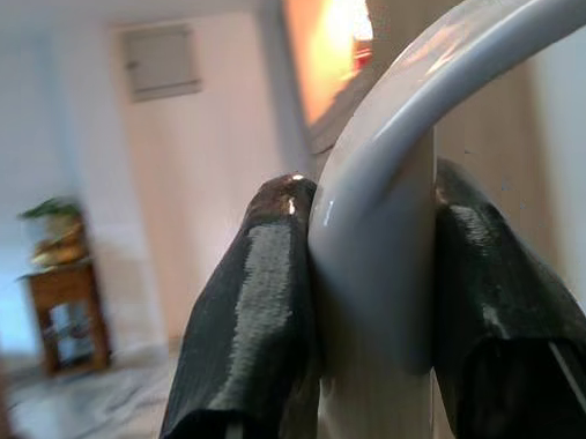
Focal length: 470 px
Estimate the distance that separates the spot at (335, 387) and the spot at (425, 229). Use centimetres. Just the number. 3.2
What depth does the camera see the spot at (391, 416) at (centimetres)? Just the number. 8.0
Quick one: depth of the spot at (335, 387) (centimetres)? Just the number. 7.8
